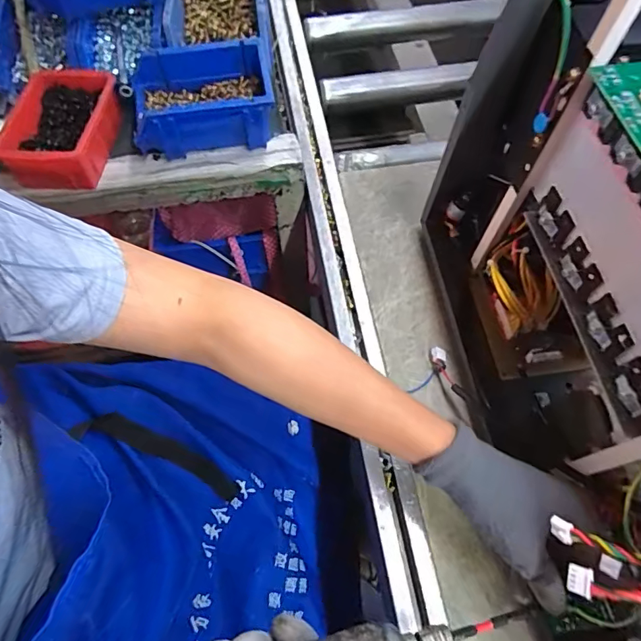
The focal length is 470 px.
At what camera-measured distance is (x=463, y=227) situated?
1.666ft

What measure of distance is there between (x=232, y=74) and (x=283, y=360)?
401 mm

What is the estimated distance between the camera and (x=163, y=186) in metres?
0.545

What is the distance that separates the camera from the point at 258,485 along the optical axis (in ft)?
1.699

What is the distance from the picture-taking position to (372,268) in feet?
1.710

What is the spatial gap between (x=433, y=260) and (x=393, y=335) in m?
0.103

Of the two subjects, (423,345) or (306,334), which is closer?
(306,334)

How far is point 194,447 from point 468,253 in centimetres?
36.2

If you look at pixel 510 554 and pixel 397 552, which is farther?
pixel 397 552

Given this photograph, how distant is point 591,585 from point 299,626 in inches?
6.91

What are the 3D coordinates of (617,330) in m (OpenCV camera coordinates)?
(0.195, 0.007, 0.307)

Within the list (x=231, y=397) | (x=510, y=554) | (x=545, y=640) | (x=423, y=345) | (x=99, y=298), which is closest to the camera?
(x=99, y=298)

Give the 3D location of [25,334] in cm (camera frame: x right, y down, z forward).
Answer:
(-16.9, 0.8, 26.9)

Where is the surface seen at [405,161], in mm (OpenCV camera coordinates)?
(111, -206, 609)

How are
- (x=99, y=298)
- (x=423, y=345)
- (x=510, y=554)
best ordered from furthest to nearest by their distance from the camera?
1. (x=423, y=345)
2. (x=510, y=554)
3. (x=99, y=298)

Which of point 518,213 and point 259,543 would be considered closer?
point 518,213

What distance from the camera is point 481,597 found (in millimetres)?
374

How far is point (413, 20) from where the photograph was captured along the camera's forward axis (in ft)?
2.500

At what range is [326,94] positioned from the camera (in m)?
0.681

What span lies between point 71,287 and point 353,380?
0.191 m

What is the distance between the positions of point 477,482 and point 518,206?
0.774 ft

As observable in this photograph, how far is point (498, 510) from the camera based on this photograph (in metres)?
0.322

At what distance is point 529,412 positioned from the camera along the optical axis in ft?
1.387
